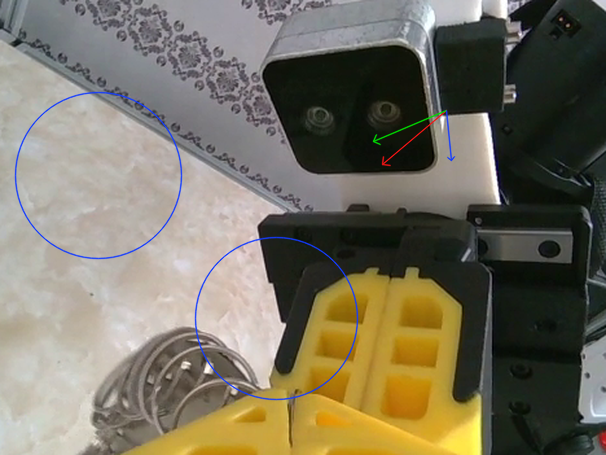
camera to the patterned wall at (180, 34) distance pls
approximately 66.8 centimeters
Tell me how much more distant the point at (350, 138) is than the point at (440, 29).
approximately 2.2 centimeters
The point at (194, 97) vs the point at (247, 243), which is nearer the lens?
the point at (247, 243)
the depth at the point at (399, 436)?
approximately 7.4 centimeters
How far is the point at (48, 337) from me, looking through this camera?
approximately 39.5 centimeters
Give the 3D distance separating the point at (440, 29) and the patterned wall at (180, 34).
approximately 61.5 centimeters
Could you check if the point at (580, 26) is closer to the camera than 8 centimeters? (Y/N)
N
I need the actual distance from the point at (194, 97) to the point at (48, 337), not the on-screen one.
approximately 42.5 centimeters
